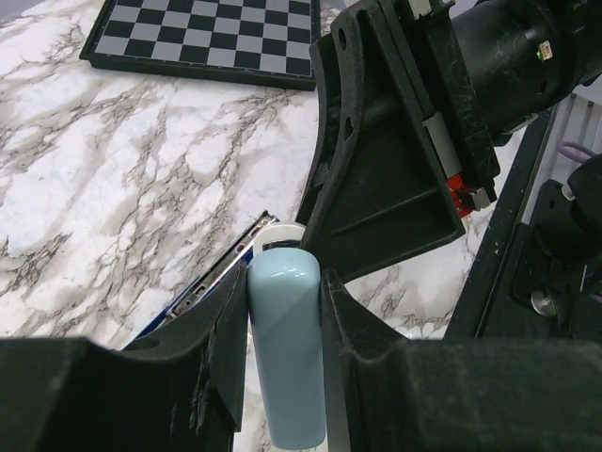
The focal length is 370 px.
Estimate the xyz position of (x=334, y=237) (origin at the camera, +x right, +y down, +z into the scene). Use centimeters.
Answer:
(1.4, 0.3, 16.3)

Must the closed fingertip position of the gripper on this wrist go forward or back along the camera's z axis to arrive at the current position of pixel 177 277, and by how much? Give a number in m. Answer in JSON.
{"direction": "forward", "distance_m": 0.218}

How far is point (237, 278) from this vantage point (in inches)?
5.02

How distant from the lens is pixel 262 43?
0.529m

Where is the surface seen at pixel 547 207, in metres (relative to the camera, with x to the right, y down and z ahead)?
(0.314, -0.029, 0.469)

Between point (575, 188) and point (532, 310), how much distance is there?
13.6 cm

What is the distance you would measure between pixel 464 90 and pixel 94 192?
391 millimetres

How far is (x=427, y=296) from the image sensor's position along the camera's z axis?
394 millimetres

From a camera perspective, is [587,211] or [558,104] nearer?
[587,211]

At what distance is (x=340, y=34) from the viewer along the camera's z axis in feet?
0.462

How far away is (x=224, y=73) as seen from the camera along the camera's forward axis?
494 mm

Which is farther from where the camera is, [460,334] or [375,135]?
[460,334]

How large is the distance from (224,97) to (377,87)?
39.8 cm

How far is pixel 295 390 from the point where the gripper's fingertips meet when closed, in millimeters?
50

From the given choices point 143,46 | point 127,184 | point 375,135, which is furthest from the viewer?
point 143,46

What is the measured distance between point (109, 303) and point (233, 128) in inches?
10.00

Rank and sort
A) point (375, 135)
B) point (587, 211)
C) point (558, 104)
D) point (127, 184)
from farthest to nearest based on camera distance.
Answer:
1. point (558, 104)
2. point (127, 184)
3. point (587, 211)
4. point (375, 135)

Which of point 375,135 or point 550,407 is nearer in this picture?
point 550,407

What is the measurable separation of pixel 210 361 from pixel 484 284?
40.8 cm

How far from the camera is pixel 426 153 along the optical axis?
0.477 ft

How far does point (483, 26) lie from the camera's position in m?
0.151

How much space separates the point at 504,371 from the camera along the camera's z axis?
3.2 centimetres

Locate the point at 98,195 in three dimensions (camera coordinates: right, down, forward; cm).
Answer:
(-22.4, -3.8, 39.9)

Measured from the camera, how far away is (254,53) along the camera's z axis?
0.516 meters

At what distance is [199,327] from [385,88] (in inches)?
4.35

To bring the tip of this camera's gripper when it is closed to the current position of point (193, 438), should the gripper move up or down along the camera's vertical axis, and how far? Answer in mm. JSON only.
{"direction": "down", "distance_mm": 20}

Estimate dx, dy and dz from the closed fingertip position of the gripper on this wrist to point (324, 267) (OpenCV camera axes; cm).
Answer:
(1.6, -0.2, 1.7)
